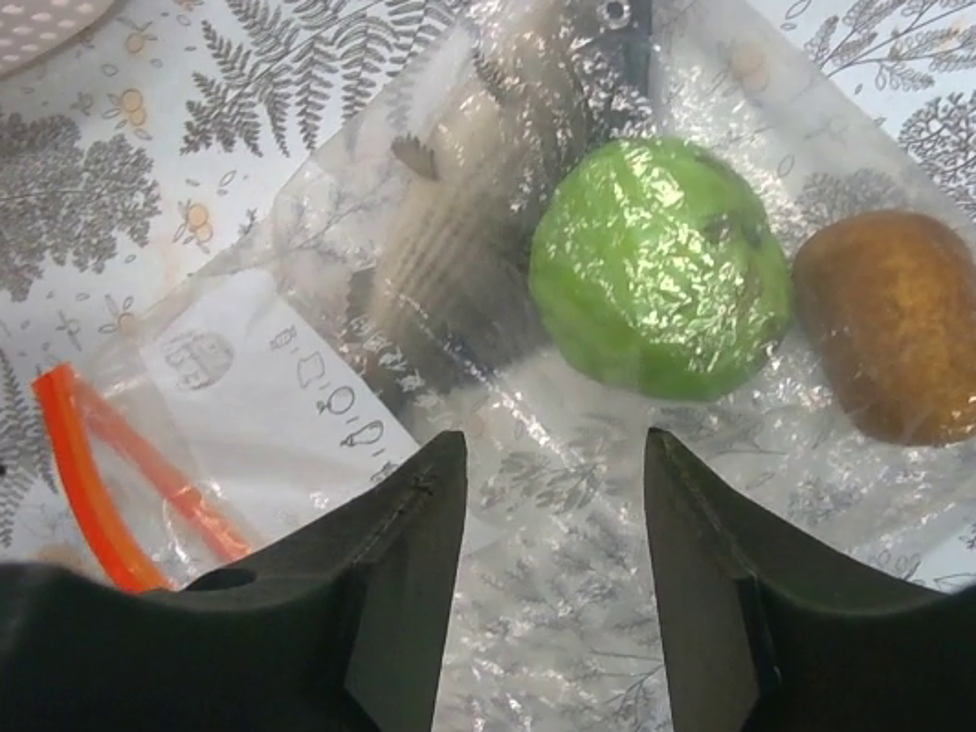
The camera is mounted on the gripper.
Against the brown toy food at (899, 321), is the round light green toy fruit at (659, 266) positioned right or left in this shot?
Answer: left
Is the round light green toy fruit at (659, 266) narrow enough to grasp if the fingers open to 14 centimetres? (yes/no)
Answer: yes
